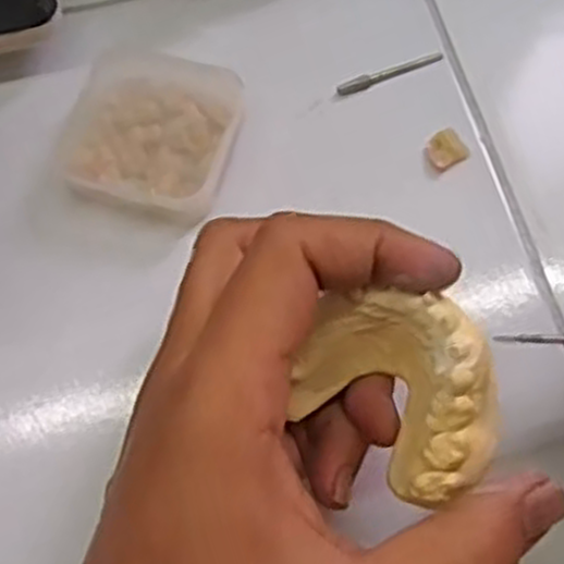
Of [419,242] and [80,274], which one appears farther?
[80,274]

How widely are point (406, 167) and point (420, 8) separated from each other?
7.0 centimetres

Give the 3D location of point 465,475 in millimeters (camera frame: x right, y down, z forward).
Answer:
(49, 50, 230)

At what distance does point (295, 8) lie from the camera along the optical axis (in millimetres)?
333

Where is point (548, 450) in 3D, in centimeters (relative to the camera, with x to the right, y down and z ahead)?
(8.6, 5.4, 27.8)

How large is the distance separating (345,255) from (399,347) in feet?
0.135

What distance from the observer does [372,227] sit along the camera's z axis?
226 millimetres

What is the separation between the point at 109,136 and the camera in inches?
12.22

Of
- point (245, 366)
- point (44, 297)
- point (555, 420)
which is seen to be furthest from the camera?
point (44, 297)

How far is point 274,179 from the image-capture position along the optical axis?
1.018 ft

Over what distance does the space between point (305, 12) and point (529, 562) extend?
213 mm

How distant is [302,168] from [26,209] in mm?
100

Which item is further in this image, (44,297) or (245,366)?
(44,297)

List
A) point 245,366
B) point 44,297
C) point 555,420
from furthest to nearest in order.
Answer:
point 44,297
point 555,420
point 245,366

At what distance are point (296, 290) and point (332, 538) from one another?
0.194ft

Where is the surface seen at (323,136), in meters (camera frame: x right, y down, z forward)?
(0.016, -0.055, 0.318)

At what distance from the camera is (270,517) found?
20.1 cm

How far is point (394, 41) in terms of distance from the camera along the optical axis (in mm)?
325

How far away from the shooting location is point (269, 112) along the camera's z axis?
31.8 centimetres

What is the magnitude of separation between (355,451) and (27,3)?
0.182 metres

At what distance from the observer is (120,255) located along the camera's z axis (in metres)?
0.314

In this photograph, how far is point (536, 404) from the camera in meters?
0.281
